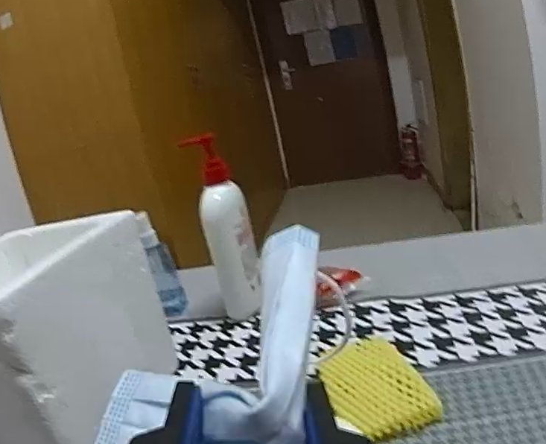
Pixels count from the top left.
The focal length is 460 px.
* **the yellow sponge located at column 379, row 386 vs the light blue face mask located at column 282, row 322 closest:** the light blue face mask
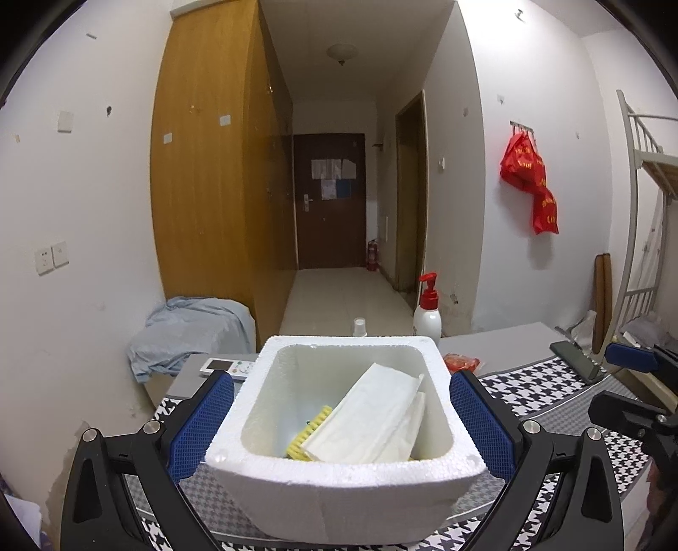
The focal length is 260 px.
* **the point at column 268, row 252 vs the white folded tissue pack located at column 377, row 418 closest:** the white folded tissue pack located at column 377, row 418
